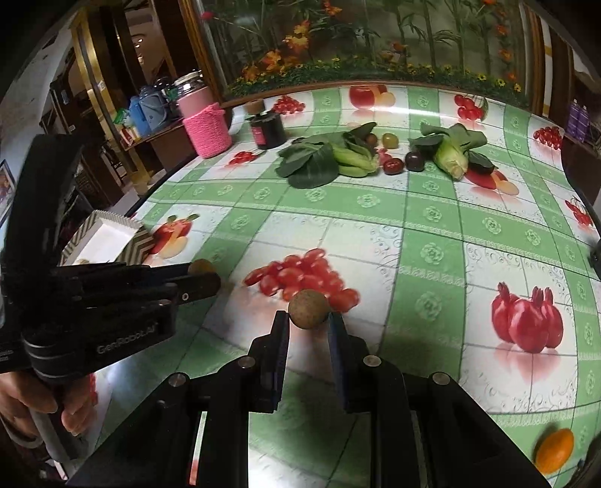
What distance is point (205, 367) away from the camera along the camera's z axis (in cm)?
14.5

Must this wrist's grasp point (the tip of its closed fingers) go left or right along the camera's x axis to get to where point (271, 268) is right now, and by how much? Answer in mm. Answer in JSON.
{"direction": "left", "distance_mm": 31}

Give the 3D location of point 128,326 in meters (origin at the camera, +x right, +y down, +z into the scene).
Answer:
(-0.075, 0.028, 0.072)

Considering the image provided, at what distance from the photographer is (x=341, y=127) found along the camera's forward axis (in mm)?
376

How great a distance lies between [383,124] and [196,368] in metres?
0.45

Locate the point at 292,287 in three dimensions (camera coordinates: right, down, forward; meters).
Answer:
(-0.011, 0.023, 0.176)

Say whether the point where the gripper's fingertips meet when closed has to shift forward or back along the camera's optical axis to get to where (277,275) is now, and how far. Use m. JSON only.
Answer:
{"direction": "forward", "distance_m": 0.058}

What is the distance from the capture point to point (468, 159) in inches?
8.58

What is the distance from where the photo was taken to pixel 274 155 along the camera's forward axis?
1.122ft

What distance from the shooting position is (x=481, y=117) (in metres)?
0.27

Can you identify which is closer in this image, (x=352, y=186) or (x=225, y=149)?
(x=352, y=186)

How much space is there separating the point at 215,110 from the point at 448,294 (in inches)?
17.93

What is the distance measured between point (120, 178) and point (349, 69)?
4.34 m

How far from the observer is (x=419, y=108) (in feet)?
1.06

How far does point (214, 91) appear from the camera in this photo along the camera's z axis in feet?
3.35

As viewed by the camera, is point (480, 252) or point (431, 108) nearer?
point (480, 252)

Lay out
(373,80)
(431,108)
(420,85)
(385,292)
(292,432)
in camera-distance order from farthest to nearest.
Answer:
(373,80), (420,85), (431,108), (385,292), (292,432)

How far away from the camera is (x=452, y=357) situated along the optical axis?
0.12 meters

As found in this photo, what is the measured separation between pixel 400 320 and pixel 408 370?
3.6 centimetres

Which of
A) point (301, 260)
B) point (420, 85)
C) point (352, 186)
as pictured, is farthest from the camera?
point (420, 85)

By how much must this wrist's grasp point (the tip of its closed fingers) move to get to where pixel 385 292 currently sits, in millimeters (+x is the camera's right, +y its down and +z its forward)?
(55, -12, 29)

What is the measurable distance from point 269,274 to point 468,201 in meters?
0.22

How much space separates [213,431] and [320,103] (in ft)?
1.68

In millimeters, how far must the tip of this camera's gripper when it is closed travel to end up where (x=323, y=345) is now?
27

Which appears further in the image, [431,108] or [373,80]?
[373,80]

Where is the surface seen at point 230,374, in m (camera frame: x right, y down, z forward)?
(-0.027, 0.040, 0.070)

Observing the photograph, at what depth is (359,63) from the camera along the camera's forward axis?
80.3 centimetres
